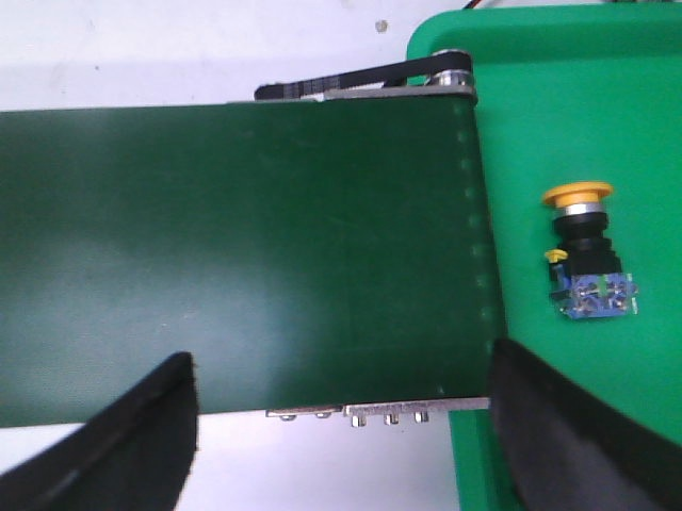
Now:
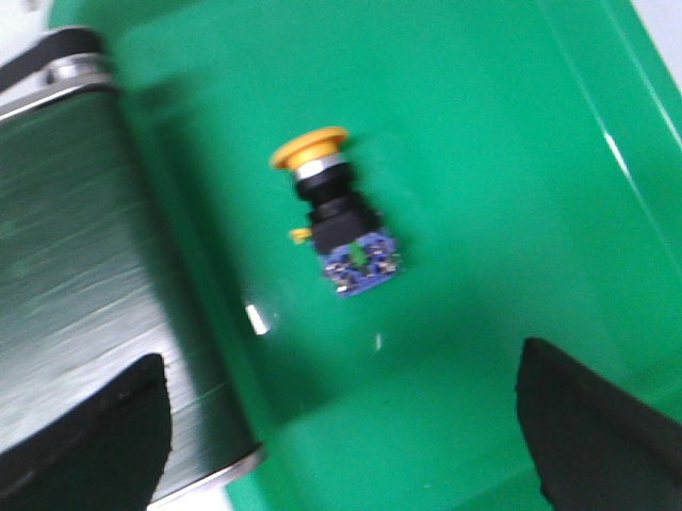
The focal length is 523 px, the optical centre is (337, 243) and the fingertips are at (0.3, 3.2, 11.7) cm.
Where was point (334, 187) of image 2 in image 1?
[590, 229]
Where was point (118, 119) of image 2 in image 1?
[473, 124]
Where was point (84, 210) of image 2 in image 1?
[450, 180]
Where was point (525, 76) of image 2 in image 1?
out of view
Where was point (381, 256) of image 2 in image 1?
[619, 296]
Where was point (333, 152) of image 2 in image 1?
[597, 202]
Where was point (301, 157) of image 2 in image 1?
[570, 198]
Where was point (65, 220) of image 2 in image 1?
[438, 183]
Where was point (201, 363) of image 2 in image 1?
[496, 318]
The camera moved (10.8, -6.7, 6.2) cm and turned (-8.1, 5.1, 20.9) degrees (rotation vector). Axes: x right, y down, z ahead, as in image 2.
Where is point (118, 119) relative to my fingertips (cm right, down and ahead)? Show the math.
Same point in image 1: (473, 124)
Lens distortion: small
With the camera's turn undone = (473, 124) rotated by (8.1, -5.1, -20.9) degrees = (364, 13)
Parallax in x = 364 − 118 = 246 px
Pixels from centre = 364 − 337 = 27 px
Depth = (focal length × move right − pixels from centre × move ahead) ÷ parallax = (523 × 10.8 − 27 × 6.2) ÷ 246 = (5648.4 − 167.4) ÷ 246 = 5481 ÷ 246 = 22.3 cm
Right of the camera ≈ -9.2 cm
Down from the camera ≈ -5.2 cm
Offset = (right, down, depth) − fingertips = (-9.2, -5.2, 22.3) − (0.3, 3.2, 11.7) = (-9.5, -8.4, 10.6) cm
Between the fingers? no
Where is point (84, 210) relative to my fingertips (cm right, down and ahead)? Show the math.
Same point in image 1: (450, 180)
Lens distortion: small
With the camera's turn undone = (450, 180) rotated by (8.1, -5.1, -20.9) degrees = (362, 77)
Parallax in x = 362 − 84 = 278 px
Pixels from centre = 362 − 337 = 25 px
Depth = (focal length × move right − pixels from centre × move ahead) ÷ parallax = (523 × 10.8 − 25 × 6.2) ÷ 278 = (5648.4 − 155) ÷ 278 = 5493.4 ÷ 278 = 19.8 cm
Right of the camera = (x − centre x) × depth ÷ focal length = (84 − 337) × 19.8 ÷ 523 = -9.6 cm
Down from the camera = (y − centre y) × depth ÷ focal length = (210 − 243) × 19.8 ÷ 523 = -1.2 cm
Offset = (right, down, depth) − fingertips = (-9.6, -1.2, 19.8) − (0.3, 3.2, 11.7) = (-9.9, -4.4, 8.1) cm
Between the fingers? no
